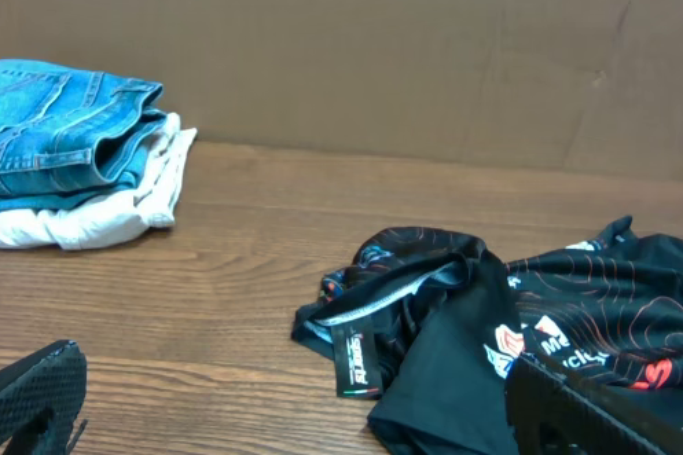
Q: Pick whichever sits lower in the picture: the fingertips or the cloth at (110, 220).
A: the fingertips
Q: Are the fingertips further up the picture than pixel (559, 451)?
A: yes
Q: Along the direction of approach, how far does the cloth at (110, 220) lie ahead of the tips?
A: 26.2 centimetres
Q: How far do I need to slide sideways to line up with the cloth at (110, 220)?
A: left: 16.0 centimetres
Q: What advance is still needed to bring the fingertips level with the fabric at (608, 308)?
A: 20.6 centimetres
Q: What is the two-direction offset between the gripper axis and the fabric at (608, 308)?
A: right: 24.0 centimetres, down: 14.9 centimetres
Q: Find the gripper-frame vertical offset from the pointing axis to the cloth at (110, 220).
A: down: 10.2 centimetres
